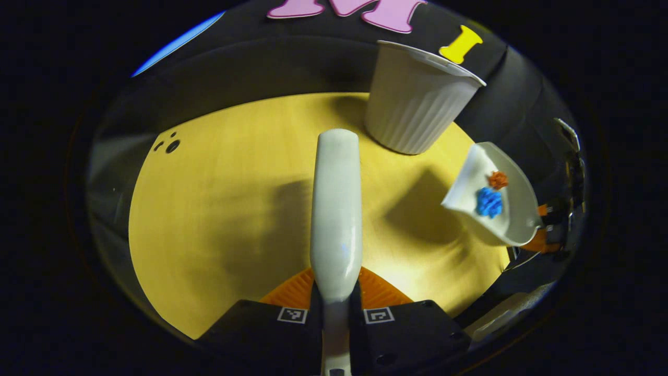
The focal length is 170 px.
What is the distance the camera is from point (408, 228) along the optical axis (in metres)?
0.21

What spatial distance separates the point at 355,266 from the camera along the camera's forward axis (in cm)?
9.1

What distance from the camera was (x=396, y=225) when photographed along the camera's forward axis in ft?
0.69

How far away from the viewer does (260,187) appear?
0.706 feet

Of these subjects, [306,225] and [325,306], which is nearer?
[325,306]

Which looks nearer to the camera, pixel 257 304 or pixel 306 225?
pixel 257 304

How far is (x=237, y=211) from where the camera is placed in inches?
7.71

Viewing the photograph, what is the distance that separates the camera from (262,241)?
184 mm

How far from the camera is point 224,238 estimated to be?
0.580 ft

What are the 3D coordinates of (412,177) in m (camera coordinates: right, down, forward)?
(0.129, -0.026, 0.253)

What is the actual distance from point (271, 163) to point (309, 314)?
8.81 inches

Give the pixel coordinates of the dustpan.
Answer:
(514, 208)

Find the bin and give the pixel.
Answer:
(415, 105)

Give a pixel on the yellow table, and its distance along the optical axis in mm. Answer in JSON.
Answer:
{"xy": [219, 219], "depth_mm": 186}

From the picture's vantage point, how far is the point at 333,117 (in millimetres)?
299

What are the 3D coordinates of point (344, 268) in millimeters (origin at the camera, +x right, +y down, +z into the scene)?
(6, 51, 89)

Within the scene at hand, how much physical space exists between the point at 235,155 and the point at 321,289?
25.2cm

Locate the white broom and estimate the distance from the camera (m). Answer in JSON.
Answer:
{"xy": [336, 208], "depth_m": 0.103}

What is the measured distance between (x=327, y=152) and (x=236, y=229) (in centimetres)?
16.5

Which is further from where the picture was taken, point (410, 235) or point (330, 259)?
point (410, 235)

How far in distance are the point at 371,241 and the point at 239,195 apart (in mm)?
191
